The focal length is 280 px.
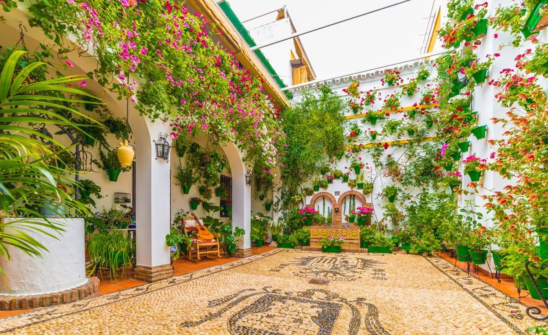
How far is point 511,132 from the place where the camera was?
9.61 ft

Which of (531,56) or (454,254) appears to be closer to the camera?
(531,56)

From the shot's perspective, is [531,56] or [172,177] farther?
[172,177]

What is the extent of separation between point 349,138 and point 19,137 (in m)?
8.44

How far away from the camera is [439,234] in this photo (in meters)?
6.89

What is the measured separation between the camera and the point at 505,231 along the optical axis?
130 inches

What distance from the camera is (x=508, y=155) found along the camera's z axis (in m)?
2.87

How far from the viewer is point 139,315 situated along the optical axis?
9.25ft

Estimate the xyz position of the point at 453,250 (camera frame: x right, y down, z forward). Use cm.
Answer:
(427, 197, 673)

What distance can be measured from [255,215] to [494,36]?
726 centimetres

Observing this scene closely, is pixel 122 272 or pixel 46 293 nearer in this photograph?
pixel 46 293

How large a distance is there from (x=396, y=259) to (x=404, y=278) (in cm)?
190

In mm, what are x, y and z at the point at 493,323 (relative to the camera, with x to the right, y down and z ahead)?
(2073, 1469, 2672)

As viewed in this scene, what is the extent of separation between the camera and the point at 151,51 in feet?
12.5

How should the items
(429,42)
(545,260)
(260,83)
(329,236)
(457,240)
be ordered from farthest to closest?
(429,42), (329,236), (260,83), (457,240), (545,260)

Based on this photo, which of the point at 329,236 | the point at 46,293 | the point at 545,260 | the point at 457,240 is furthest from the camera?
the point at 329,236

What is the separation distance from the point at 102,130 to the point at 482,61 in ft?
22.7

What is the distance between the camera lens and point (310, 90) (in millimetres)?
9555

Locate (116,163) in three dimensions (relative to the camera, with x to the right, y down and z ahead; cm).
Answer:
(-294, -8, 526)

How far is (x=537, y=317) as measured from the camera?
2807mm

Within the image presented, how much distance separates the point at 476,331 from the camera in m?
2.50

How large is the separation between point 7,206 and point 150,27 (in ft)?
11.4

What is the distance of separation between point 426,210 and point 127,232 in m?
6.92
